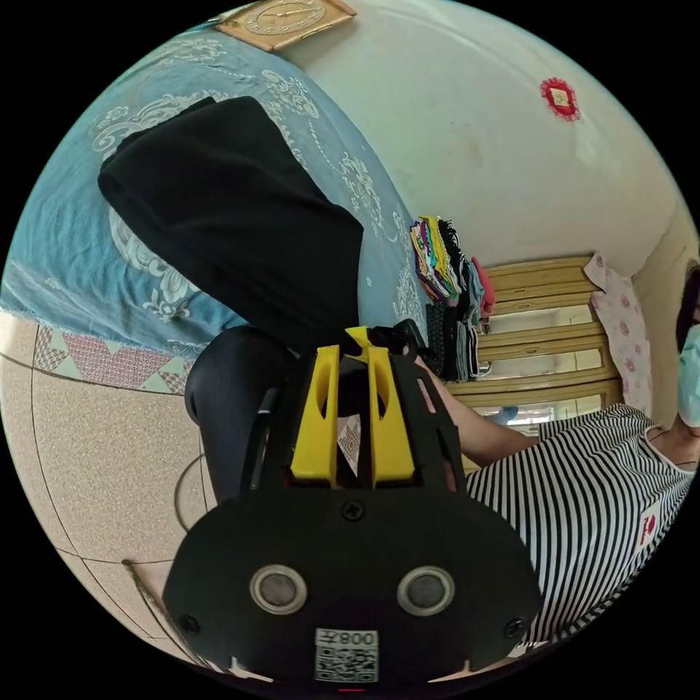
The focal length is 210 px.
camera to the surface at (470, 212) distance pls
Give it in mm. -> Approx. 1685 millimeters
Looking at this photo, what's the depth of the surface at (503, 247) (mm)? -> Approx. 2069 millimeters
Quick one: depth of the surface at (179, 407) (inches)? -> Approx. 40.7 inches
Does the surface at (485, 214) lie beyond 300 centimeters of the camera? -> No
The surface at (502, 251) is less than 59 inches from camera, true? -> No
